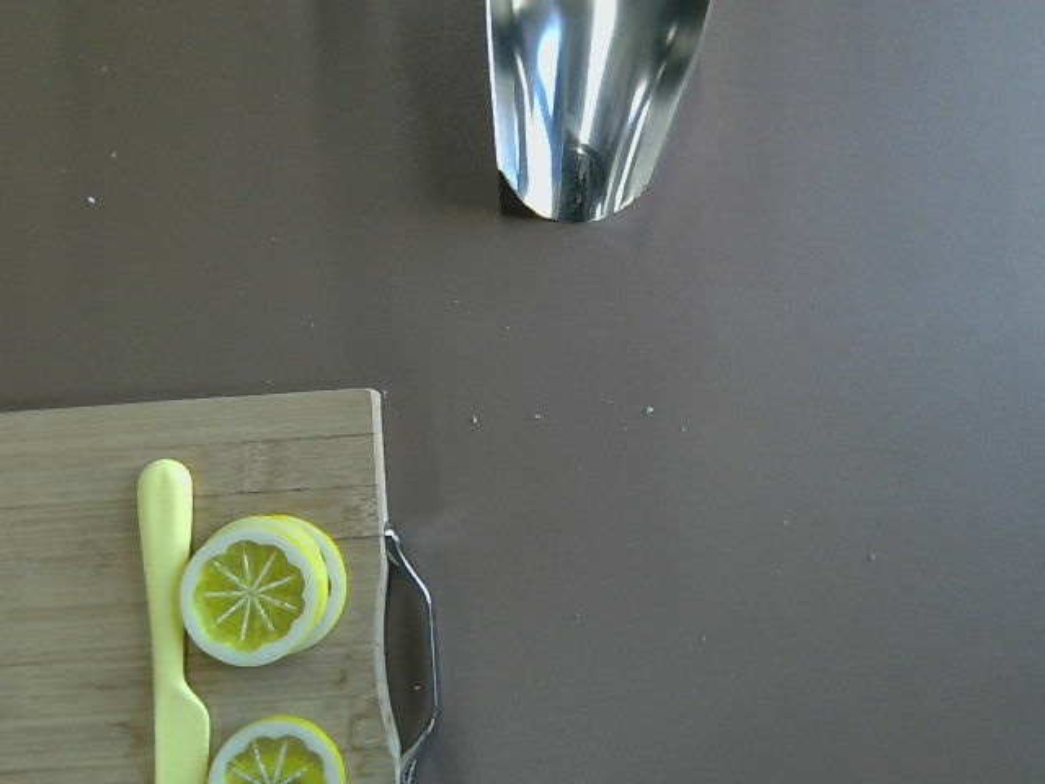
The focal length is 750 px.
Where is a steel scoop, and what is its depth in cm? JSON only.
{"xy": [595, 98], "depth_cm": 33.8}
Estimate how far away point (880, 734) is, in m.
0.343
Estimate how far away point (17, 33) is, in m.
0.359
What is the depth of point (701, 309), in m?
0.355
